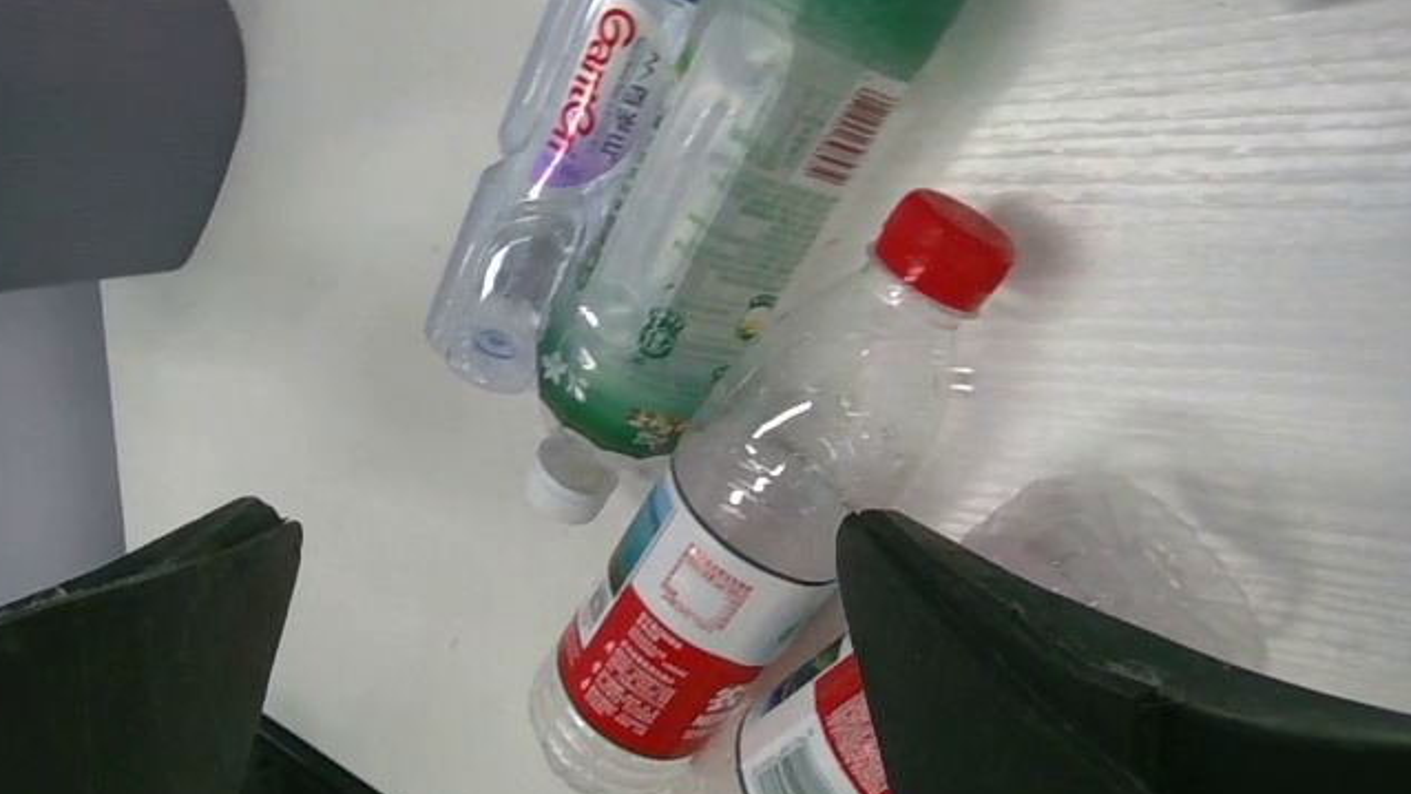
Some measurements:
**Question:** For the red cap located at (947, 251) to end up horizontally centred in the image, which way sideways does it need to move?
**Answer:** Left.

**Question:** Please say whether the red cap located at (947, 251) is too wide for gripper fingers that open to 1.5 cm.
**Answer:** Yes.

